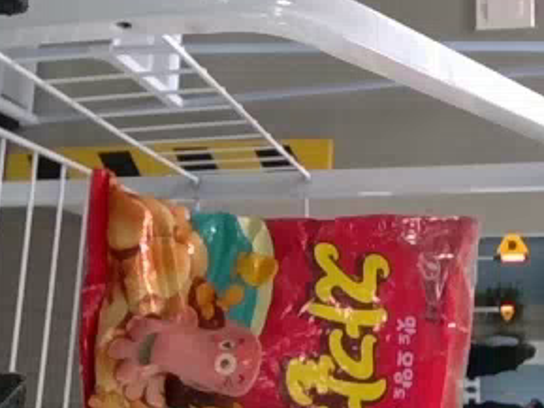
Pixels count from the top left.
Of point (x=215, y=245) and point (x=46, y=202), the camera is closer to point (x=215, y=245).
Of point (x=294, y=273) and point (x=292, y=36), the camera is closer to point (x=292, y=36).
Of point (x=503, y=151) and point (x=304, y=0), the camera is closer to point (x=304, y=0).
